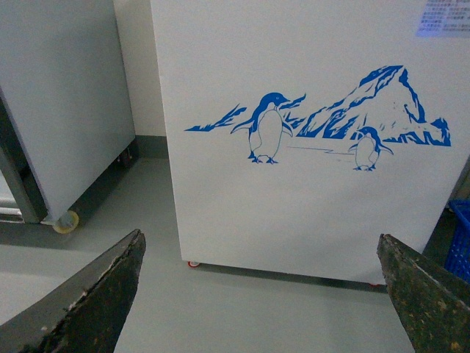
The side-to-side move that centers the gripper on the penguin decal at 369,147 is 8.3 in to the right.
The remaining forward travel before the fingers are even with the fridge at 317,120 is 14.7 in.
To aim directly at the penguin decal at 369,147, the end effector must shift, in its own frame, down.
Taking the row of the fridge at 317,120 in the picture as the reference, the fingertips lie below it.
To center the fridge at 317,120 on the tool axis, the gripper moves 4.9 in to the right and 3.2 in down.
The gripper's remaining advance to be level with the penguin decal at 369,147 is 14.1 in.
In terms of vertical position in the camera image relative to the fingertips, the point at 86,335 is further down.
